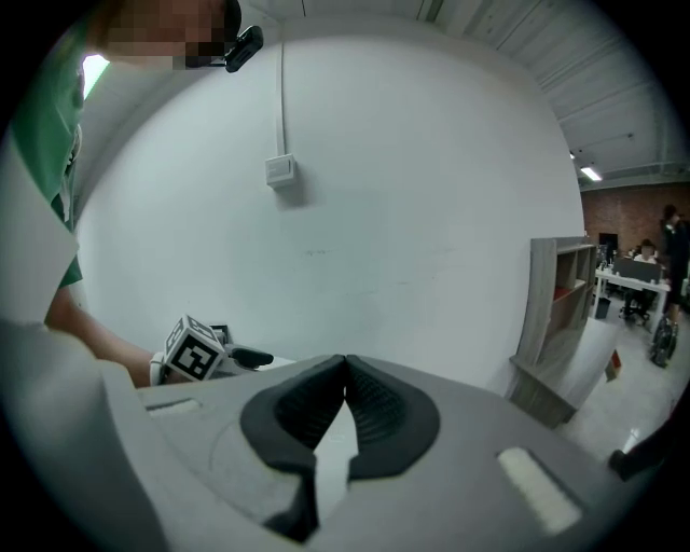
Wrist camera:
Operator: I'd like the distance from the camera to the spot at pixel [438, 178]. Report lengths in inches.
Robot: It's roughly 18.5 in from the lens.
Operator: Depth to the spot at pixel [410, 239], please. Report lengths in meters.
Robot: Its depth is about 0.499 m.
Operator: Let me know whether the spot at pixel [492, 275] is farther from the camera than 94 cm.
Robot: nope
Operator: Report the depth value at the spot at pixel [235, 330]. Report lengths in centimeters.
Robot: Its depth is about 53.4 cm.
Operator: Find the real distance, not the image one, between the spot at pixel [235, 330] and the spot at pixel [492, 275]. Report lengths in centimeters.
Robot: I'd say 102.6 cm.
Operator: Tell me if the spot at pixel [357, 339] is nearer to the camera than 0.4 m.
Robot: nope
